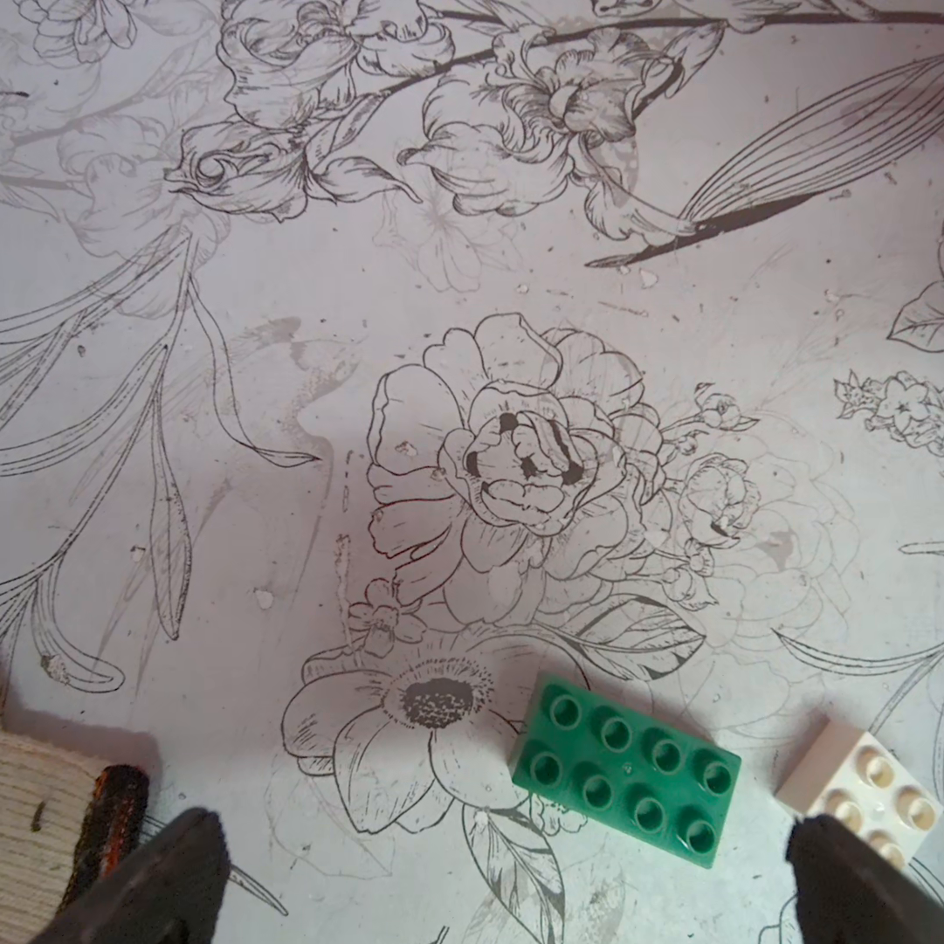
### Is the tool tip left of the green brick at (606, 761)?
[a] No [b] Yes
b

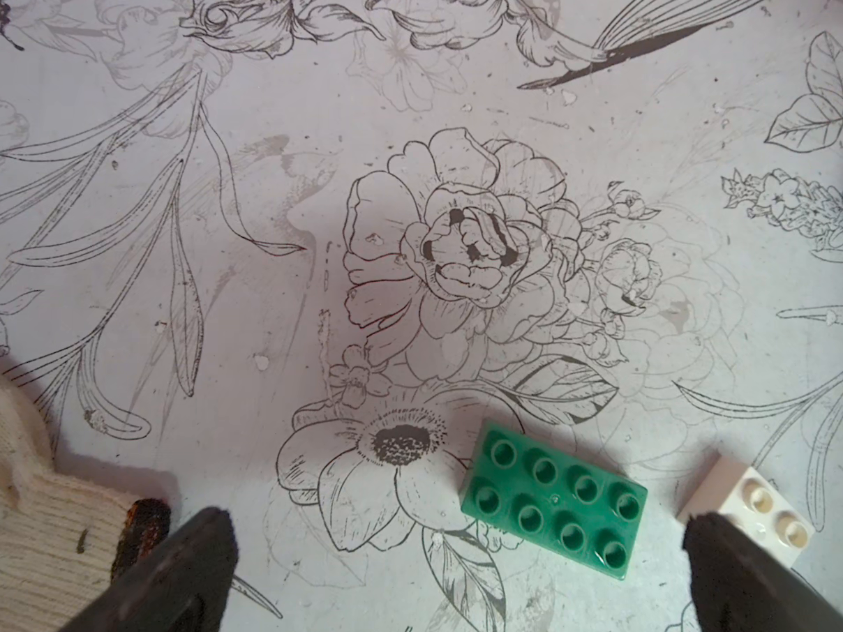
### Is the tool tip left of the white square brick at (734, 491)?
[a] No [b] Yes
b

